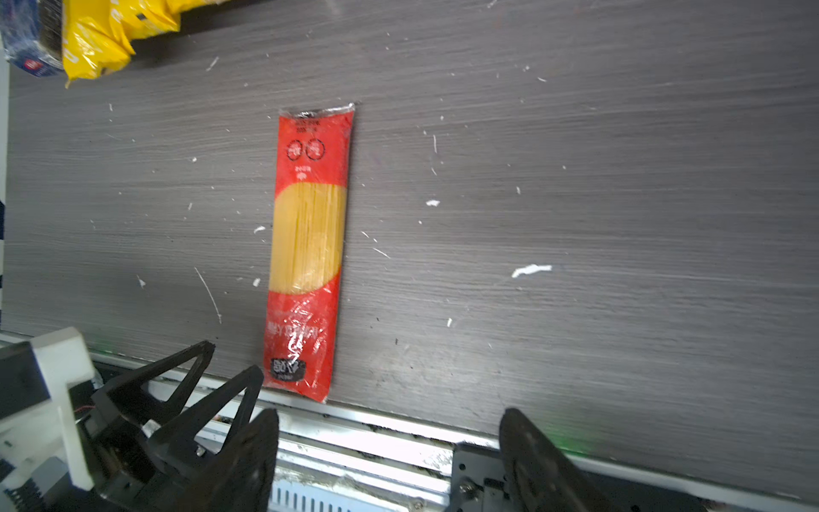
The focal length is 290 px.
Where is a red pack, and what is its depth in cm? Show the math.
Location: (314, 132)
Edge pixels: (272, 247), (341, 253)
Apparent size = √((341 - 272)² + (253 - 247)²) = 69 px
Real size ≈ 7.8 cm
Depth = focal length · real size / apparent size = 290 · 7.8 / 69 = 32.8 cm
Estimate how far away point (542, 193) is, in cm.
27.0
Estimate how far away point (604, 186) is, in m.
0.256
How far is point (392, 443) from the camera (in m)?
0.307
